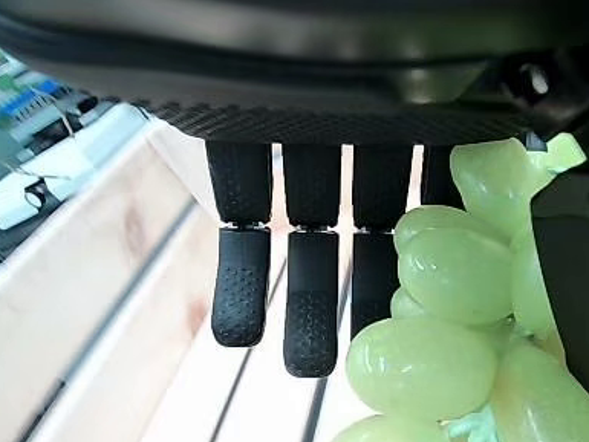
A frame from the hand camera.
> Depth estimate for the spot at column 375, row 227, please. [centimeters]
13.6 centimeters
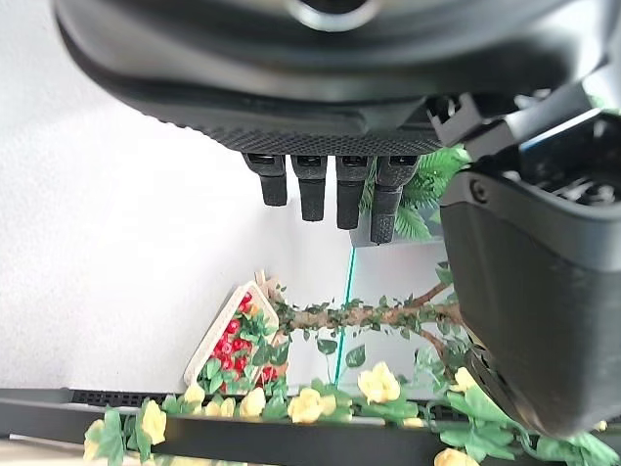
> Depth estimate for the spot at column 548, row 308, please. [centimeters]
5.9 centimeters
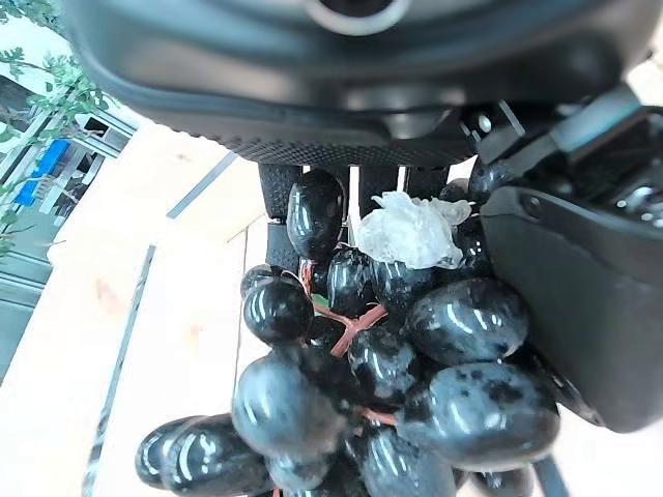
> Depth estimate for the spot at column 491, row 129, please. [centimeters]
5.7 centimeters
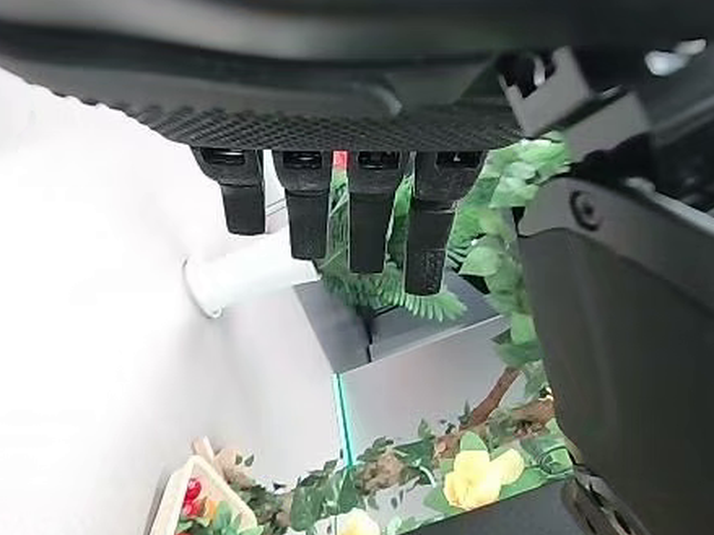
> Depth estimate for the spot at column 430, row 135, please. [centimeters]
7.6 centimeters
